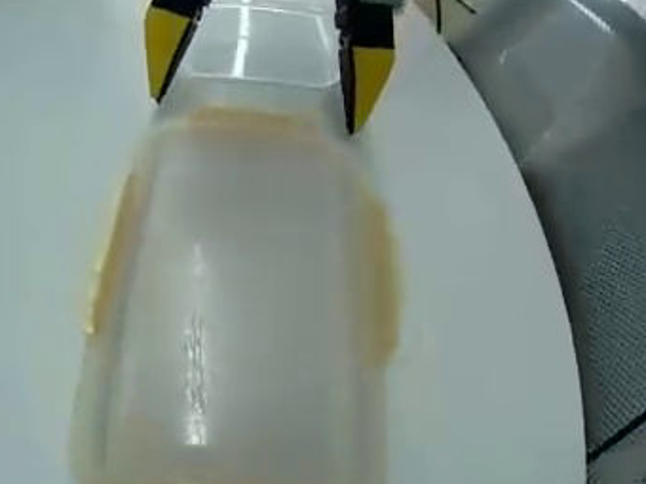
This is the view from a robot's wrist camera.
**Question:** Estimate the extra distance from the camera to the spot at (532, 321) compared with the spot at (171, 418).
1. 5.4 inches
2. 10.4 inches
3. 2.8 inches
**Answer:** 3

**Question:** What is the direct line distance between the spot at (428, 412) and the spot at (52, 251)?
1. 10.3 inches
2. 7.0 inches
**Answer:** 2

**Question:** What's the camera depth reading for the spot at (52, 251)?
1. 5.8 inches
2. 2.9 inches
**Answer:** 1

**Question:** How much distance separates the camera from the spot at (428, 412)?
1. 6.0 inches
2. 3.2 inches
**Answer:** 1

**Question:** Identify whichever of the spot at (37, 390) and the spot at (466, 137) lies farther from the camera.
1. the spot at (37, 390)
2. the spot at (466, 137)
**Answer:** 2

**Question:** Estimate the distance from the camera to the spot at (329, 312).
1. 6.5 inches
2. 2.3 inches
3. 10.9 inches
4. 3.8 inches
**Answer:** 1

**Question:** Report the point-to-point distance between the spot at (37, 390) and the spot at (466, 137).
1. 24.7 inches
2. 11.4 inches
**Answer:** 2

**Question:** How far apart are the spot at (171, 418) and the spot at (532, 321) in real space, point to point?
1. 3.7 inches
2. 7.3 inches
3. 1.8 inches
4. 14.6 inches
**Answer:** 2

